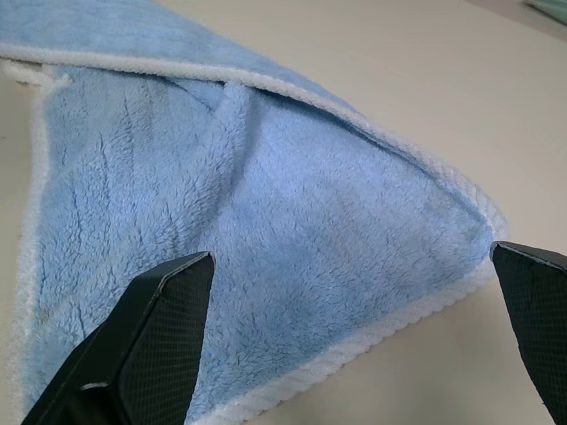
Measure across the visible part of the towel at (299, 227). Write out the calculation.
Actual size ~ 22.1 cm
Opposite edges: (24, 227), (505, 227)
Size in pixels = 505 - 24 = 481 px
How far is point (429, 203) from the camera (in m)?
0.202
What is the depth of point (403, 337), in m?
0.155
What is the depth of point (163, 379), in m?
0.070
